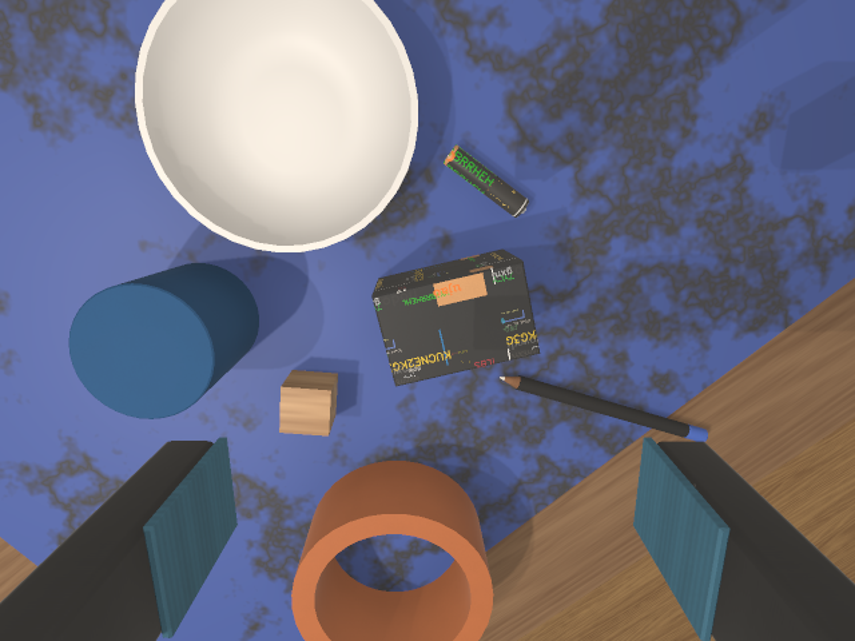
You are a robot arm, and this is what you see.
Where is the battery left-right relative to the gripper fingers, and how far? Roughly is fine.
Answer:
right by 1 inch
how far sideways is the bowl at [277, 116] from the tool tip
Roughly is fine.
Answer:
left by 3 inches
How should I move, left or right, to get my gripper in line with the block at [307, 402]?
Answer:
left
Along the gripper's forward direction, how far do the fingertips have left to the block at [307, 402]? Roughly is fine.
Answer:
around 5 inches
